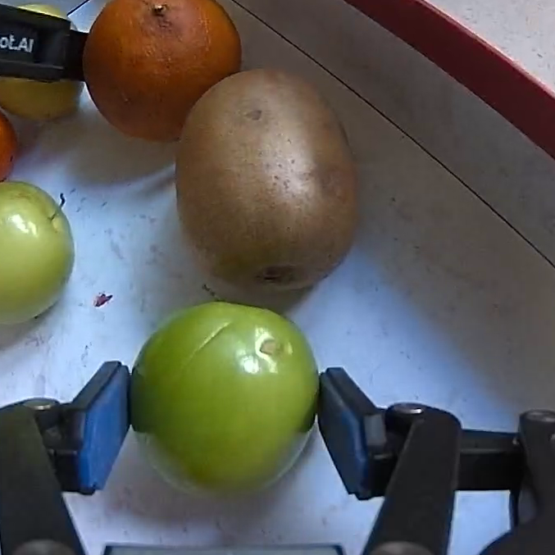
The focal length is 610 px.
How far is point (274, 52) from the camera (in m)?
0.24
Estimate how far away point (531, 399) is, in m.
0.16
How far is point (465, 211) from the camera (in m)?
0.19
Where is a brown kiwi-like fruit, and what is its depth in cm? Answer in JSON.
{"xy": [266, 170], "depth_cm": 16.1}
